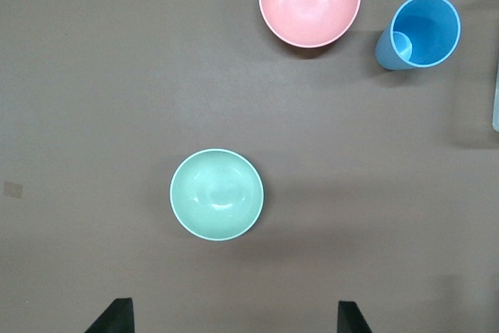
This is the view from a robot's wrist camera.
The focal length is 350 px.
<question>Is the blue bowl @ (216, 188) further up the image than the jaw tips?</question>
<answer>yes</answer>
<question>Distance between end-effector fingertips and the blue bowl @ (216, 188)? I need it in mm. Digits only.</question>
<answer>391</answer>
